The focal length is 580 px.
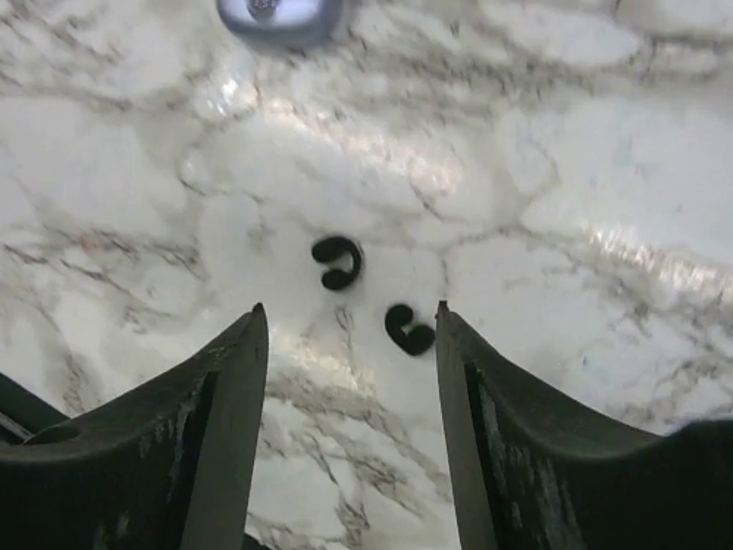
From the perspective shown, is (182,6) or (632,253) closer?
(632,253)

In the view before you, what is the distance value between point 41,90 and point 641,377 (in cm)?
35.5

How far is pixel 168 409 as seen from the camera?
88 mm

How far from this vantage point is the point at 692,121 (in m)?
0.250

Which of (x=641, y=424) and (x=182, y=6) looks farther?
(x=182, y=6)

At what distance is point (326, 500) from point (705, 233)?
21.7cm

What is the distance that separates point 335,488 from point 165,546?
223mm

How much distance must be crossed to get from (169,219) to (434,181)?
14.4 cm

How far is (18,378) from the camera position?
334 millimetres

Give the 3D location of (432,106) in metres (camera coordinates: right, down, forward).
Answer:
(0.032, -0.082, 0.278)

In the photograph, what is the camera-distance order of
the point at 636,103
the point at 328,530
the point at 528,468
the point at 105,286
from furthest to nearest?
the point at 105,286 > the point at 328,530 > the point at 636,103 > the point at 528,468

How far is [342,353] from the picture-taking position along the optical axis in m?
0.288

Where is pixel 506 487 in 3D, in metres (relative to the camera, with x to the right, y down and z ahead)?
(0.018, 0.027, 0.075)

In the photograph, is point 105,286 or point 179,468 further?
point 105,286

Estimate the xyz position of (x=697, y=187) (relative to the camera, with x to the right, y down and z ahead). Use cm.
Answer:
(14.6, -3.9, 25.0)

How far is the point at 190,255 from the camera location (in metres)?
0.308

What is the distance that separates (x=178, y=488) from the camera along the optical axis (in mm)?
82

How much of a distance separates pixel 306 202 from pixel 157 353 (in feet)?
0.378

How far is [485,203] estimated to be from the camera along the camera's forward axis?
272mm

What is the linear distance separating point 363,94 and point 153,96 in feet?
0.391

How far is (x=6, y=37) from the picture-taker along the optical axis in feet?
1.106

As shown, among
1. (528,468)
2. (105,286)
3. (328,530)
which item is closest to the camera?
(528,468)

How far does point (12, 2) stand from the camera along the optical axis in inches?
13.23
